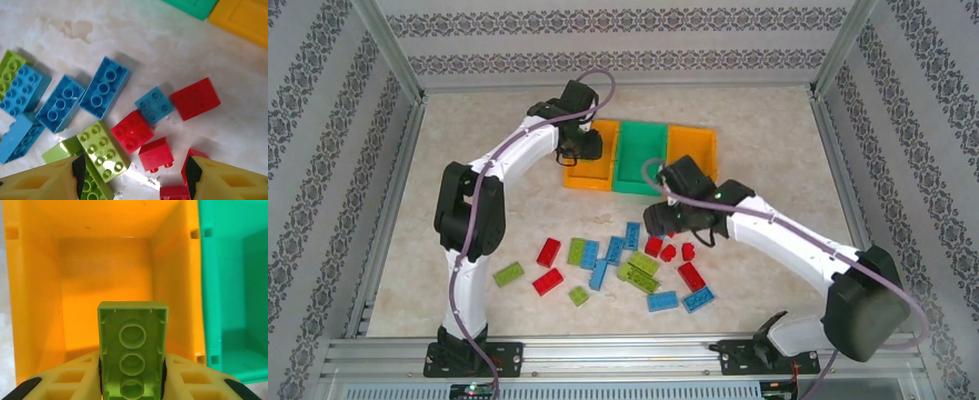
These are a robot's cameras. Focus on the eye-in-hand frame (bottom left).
How long would a straight line from point [62, 322] to the lime green lego at [132, 346] be?
Roughly 109 millimetres
Depth to the lime green lego at [132, 346], please.
Roughly 80 millimetres
From this vantage point, how far off is point [62, 322]?
Roughly 164 millimetres
In this picture, how far from the camera is the green container at [227, 283]?
Roughly 204 millimetres
For my depth test, please say which of point [231, 321] and point [186, 289] is the farther object.
Point [231, 321]
